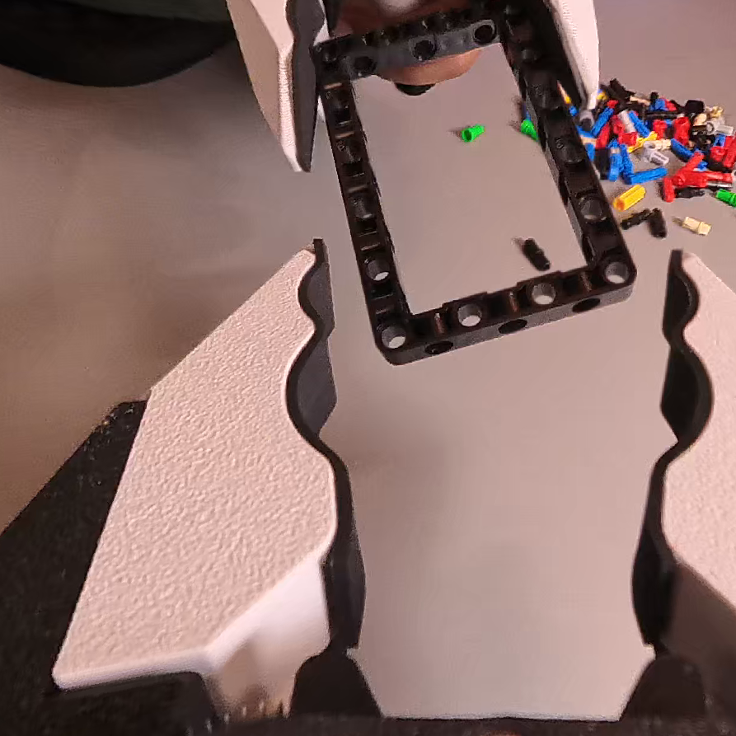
point (512,42) distance from lens (inches): 6.1
depth order point (126,104) vs point (274,632) - farther: point (126,104)
closer to viewer point (37,123) vs point (109,601): point (109,601)
point (728,349) depth from viewpoint (inches): 3.6
3D distance between point (109,601) and point (512,42) (inches): 5.7
point (126,104)–point (37,123) distance (inches): 1.4
